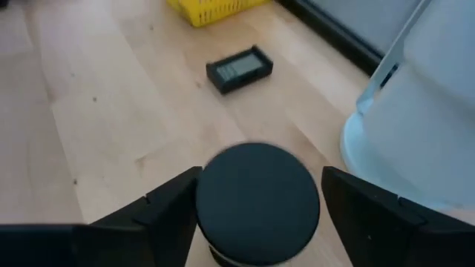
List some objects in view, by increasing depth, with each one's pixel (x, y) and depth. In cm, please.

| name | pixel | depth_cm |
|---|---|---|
| white plastic container | [421, 123] | 12.4 |
| small black digital display | [234, 72] | 24.4 |
| black framed panel | [350, 44] | 27.4 |

